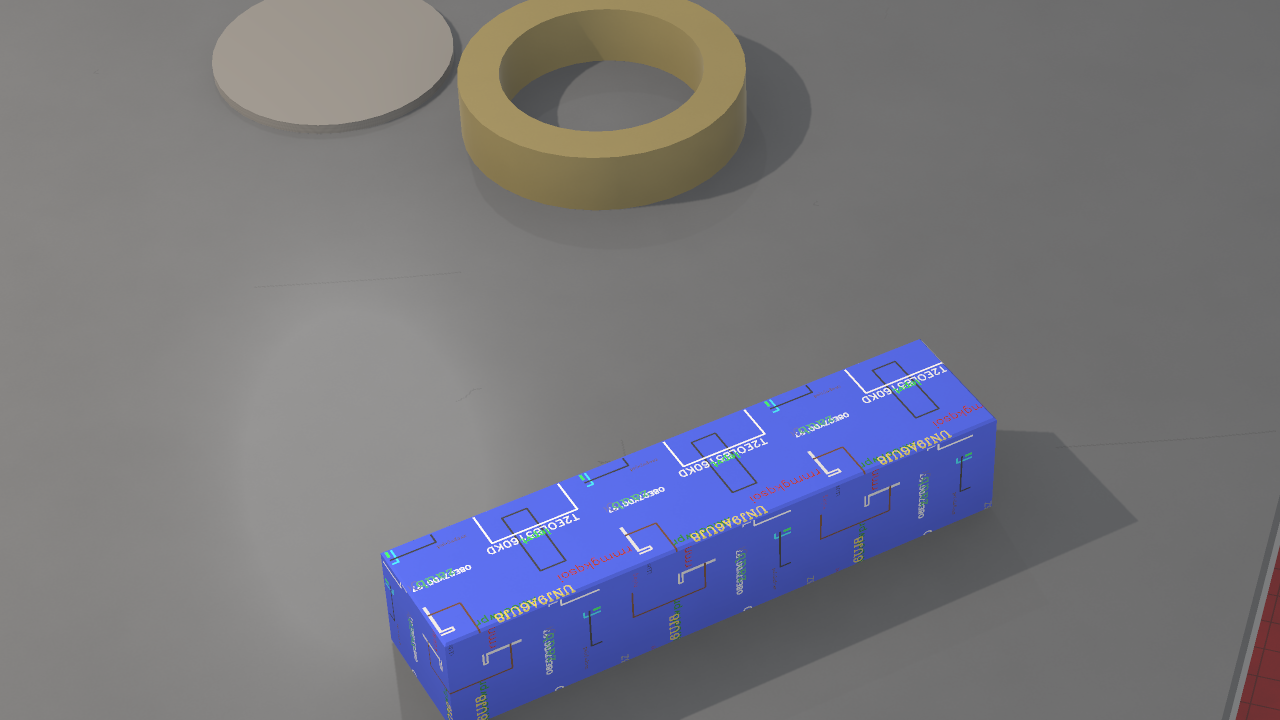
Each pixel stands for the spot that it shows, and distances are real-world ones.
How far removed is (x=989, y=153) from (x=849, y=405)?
19.2cm

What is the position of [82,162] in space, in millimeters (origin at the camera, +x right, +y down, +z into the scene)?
(-207, -73, 1146)

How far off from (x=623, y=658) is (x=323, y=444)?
0.470 ft

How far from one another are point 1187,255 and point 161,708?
1.297 feet

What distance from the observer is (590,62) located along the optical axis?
118.2 cm

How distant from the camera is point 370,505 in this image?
100.4 cm

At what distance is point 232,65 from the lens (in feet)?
3.876

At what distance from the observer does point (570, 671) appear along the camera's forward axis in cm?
93.8

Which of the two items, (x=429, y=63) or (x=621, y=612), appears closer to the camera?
(x=621, y=612)

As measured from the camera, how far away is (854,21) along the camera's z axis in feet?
3.925

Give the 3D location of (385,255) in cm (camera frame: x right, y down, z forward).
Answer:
(-9.1, -3.7, 109.9)

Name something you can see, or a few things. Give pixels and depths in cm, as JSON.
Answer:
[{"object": "box", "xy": [687, 532], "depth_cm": 93.4}, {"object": "coaster", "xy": [332, 62], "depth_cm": 118.1}]

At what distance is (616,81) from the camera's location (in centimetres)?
117.2

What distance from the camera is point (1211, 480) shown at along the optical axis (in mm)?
1000

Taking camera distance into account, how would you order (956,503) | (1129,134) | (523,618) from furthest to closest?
(1129,134) > (956,503) > (523,618)

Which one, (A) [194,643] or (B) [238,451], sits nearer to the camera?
(A) [194,643]

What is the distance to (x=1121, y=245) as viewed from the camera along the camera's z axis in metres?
1.090

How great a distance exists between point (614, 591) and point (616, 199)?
225 millimetres
